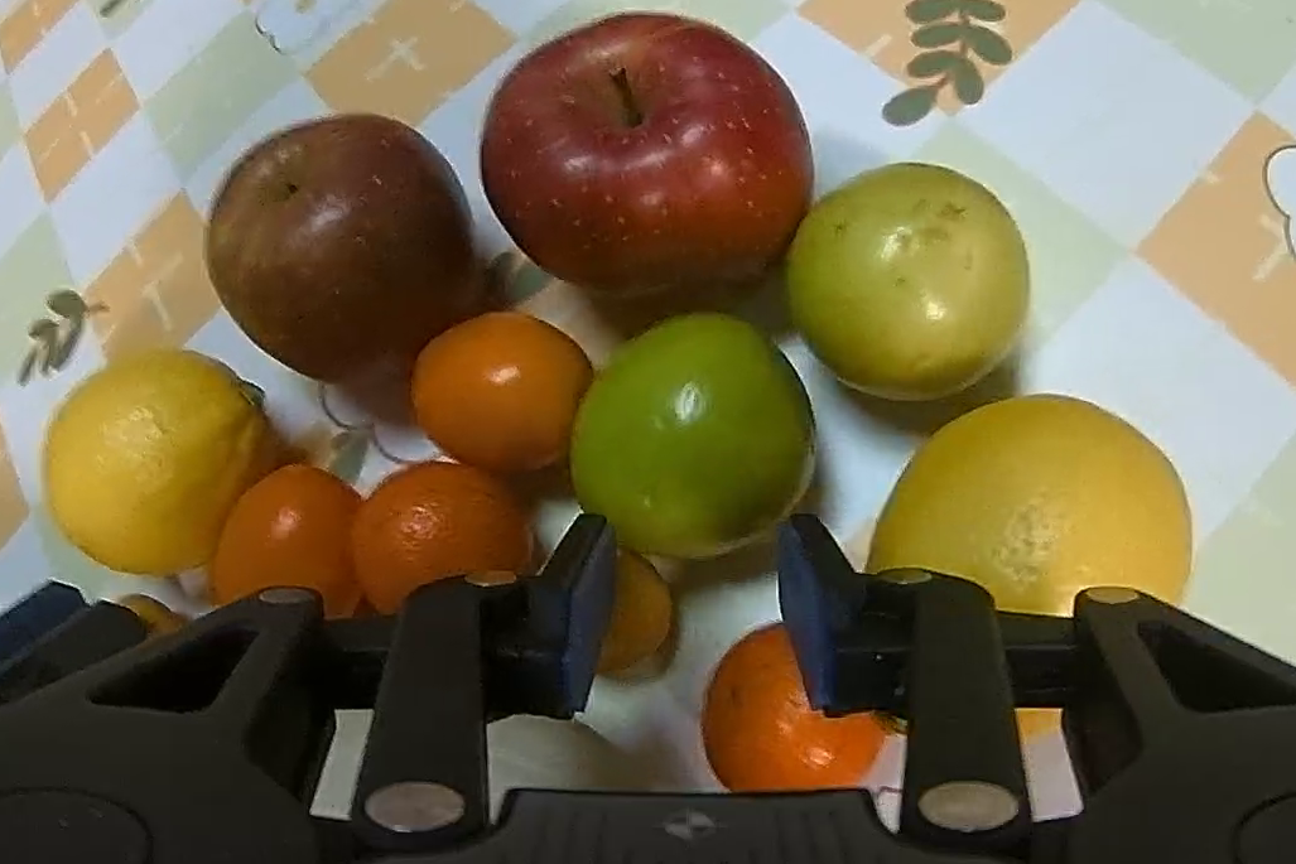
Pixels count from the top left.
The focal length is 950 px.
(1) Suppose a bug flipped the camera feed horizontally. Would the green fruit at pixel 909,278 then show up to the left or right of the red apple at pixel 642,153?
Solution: left
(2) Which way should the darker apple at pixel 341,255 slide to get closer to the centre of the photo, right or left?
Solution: right
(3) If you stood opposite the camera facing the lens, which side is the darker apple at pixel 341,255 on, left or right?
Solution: right
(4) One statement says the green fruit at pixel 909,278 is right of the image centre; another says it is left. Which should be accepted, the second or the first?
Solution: the first
